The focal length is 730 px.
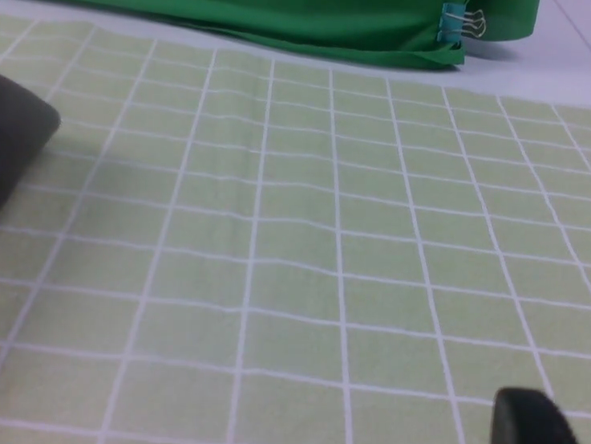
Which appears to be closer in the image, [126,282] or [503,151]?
[126,282]

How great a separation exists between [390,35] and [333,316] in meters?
0.365

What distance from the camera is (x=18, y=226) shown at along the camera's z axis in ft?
1.232

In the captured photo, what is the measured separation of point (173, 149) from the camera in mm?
465

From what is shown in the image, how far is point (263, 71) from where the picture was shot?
0.592m

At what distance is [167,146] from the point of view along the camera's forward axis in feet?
1.535

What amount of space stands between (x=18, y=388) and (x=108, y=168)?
0.573 ft

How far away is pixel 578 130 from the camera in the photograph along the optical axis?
59.0 cm

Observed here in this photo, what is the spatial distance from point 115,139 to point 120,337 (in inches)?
7.08

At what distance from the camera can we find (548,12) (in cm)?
86.6

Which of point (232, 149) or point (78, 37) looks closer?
point (232, 149)

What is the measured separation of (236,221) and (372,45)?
0.996 feet

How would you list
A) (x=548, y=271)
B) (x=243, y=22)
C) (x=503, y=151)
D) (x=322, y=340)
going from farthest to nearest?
(x=243, y=22), (x=503, y=151), (x=548, y=271), (x=322, y=340)

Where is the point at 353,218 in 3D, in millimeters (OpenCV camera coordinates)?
(34, -2, 432)

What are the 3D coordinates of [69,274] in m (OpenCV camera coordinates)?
(-0.107, 0.025, 0.351)

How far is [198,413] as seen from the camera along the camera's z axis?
0.293 m

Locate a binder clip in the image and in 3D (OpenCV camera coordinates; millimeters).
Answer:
(463, 23), at (150, -176, 650)

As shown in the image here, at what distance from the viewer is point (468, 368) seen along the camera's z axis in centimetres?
33.9
